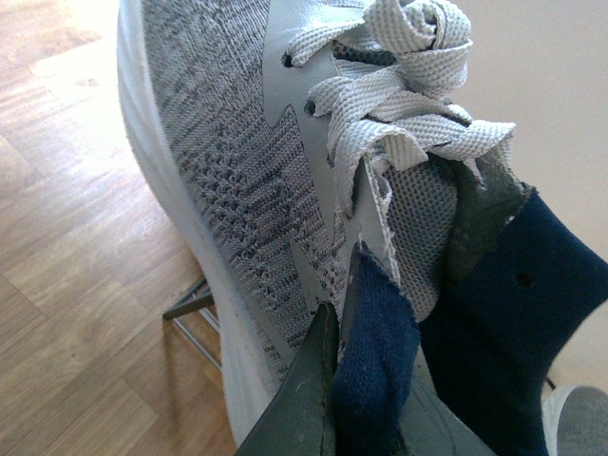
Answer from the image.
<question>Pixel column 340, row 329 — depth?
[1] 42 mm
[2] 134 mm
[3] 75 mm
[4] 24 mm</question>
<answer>[3] 75 mm</answer>
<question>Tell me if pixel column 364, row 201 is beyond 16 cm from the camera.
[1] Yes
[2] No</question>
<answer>[2] No</answer>
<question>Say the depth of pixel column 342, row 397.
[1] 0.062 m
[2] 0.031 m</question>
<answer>[1] 0.062 m</answer>
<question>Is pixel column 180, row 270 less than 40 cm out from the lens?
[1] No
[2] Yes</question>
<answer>[1] No</answer>
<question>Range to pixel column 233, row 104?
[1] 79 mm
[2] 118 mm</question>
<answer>[2] 118 mm</answer>
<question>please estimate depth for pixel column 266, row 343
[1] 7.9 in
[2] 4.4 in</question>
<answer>[2] 4.4 in</answer>
